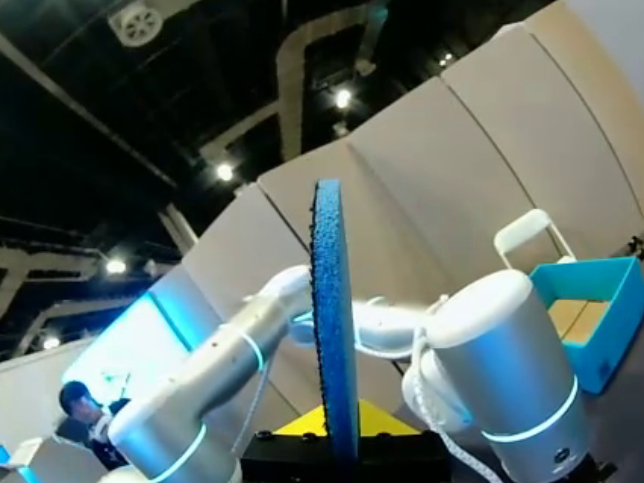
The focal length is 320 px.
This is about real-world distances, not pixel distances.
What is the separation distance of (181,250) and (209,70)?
3363mm

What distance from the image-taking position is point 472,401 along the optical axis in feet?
0.649

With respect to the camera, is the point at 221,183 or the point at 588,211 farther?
the point at 221,183

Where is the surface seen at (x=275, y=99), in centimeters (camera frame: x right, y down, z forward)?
(-84.4, -249.8, 514.9)

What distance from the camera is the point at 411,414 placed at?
85.9 cm

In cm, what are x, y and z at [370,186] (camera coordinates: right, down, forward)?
(30.7, -35.5, 202.2)

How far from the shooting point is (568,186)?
169.2 cm

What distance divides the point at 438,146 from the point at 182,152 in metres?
4.553

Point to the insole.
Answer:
(331, 368)

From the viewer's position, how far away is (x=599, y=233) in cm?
164.7

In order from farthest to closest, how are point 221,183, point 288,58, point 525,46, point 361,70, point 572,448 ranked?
point 221,183
point 361,70
point 288,58
point 525,46
point 572,448

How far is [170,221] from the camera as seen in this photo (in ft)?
18.317

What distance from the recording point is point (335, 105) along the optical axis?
18.758 feet

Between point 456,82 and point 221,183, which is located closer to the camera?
point 456,82

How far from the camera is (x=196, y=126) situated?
4.901 meters

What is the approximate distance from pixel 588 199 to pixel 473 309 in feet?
7.509

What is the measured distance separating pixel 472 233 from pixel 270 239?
1297mm

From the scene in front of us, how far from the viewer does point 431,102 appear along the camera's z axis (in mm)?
1931
